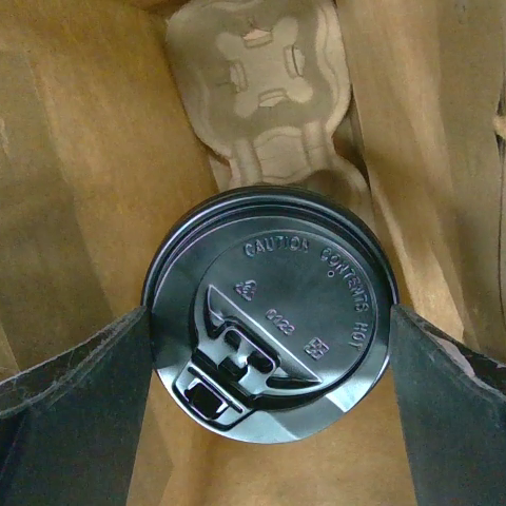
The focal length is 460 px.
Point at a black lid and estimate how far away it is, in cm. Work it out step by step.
Pixel: (272, 292)
Edges: (251, 188), (294, 439)
Apparent size = sqrt((294 - 251)^2 + (439 - 188)^2) = 255 px
Actual size: about 8.3 cm
Distance from the camera = focal length * actual size / apparent size = 460 * 8.3 / 255 = 15.0 cm
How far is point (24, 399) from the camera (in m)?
0.074
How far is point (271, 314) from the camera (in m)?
0.144
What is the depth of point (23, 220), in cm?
12.7
